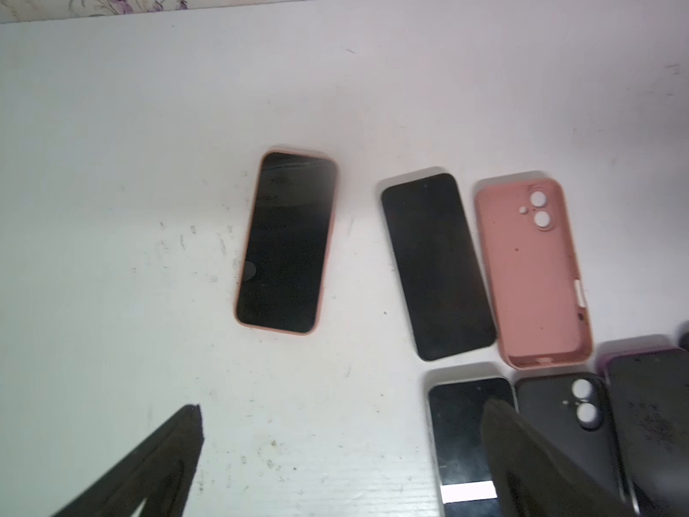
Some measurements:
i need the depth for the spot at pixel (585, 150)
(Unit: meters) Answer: Looks like 0.272 meters.
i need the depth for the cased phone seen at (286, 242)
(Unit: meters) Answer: Looks like 0.257 meters.
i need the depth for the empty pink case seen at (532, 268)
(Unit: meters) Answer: Looks like 0.257 meters.
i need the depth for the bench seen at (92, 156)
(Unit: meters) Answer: Looks like 0.281 meters.
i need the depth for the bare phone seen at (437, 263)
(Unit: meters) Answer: Looks like 0.253 meters.
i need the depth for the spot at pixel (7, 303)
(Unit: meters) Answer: Looks like 0.264 meters.
